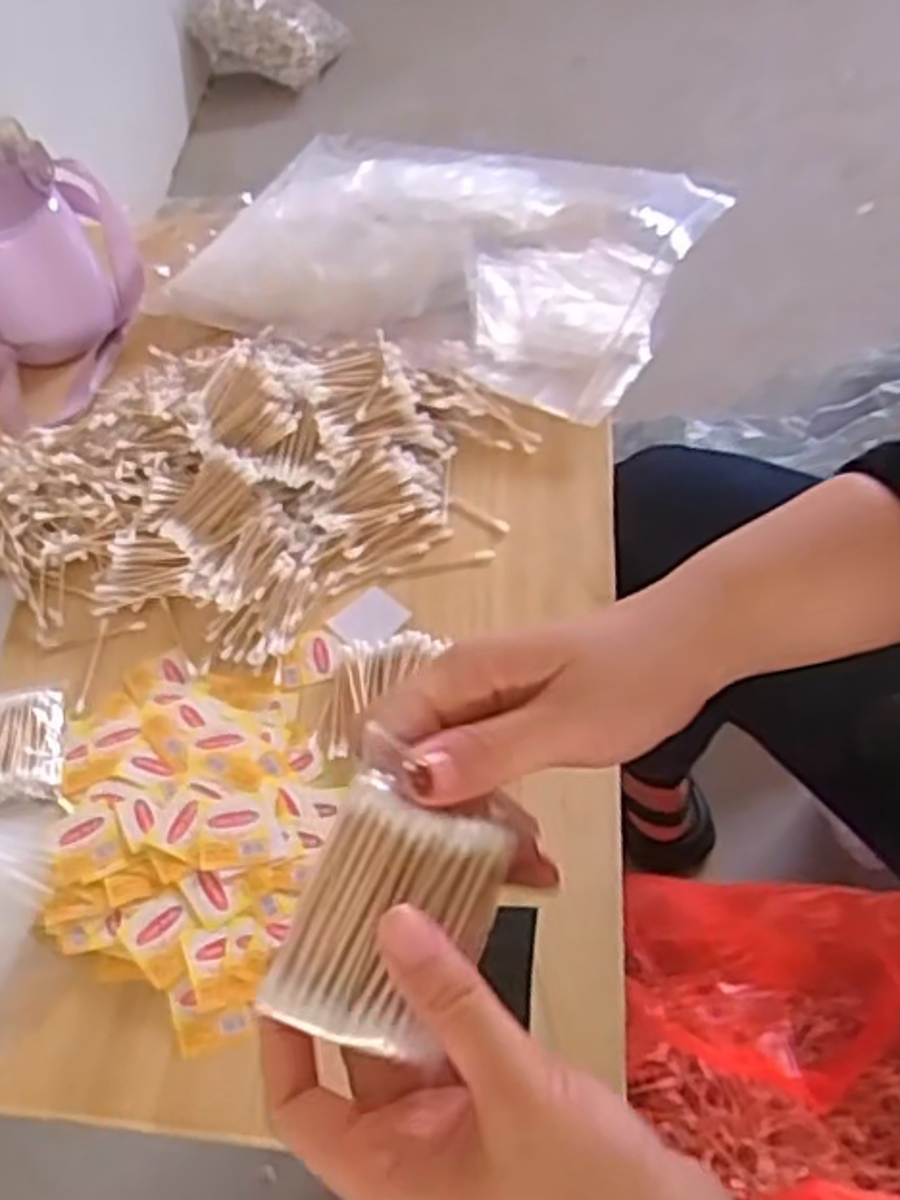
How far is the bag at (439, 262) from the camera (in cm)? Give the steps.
Opposite edges: (146, 307), (732, 199)
True span ≈ 47.5 cm
Span in pixels = √((732 − 146)² + (307 − 199)²) = 596 px
Focal length ≈ 1090 px
Distance = focal length × true span / span in pixels = 1090 × 47.5 / 596 = 86.9 cm
